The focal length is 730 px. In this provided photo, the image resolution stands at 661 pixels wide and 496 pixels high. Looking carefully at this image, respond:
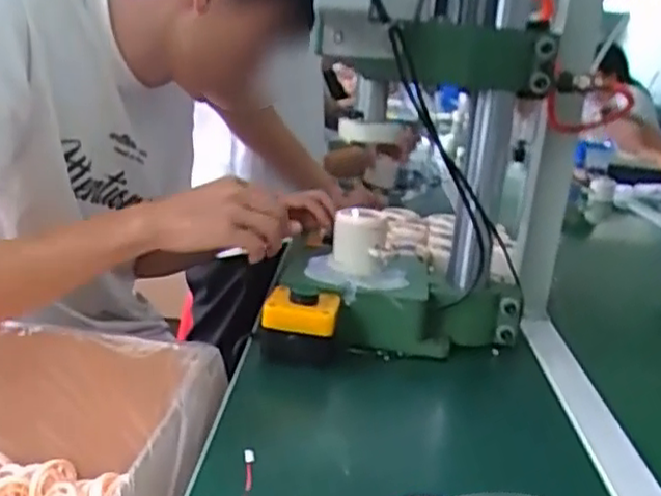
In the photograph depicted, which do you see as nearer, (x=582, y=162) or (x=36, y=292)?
(x=36, y=292)

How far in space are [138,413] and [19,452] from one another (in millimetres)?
155

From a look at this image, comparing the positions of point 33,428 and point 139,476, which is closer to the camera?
point 139,476

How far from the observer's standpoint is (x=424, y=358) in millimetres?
746

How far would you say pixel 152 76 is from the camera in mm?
1010

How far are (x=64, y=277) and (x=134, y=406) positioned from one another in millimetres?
185

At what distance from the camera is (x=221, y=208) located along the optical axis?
2.291ft

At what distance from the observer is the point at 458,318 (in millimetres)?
771

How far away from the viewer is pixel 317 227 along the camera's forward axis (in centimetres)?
97.5

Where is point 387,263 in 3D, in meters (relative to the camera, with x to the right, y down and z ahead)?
(0.061, 0.016, 0.797)

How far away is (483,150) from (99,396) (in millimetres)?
487

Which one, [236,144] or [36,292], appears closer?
[36,292]

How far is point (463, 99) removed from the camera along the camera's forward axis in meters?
0.763

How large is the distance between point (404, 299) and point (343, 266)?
0.245ft

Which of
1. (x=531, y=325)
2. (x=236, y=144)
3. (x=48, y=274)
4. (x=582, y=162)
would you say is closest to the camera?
(x=48, y=274)

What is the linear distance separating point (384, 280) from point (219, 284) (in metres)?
0.517

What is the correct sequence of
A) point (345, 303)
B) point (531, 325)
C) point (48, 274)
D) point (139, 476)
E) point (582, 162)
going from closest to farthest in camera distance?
point (139, 476) < point (48, 274) < point (345, 303) < point (531, 325) < point (582, 162)

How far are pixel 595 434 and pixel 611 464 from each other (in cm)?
3.6

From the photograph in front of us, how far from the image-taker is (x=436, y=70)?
2.468ft

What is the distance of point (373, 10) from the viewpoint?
67.3 cm

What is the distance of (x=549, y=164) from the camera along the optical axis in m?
0.877

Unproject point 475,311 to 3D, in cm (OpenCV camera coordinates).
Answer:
(15.1, 6.7, 77.4)

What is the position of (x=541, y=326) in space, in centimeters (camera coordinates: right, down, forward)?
(24.4, 9.1, 86.5)
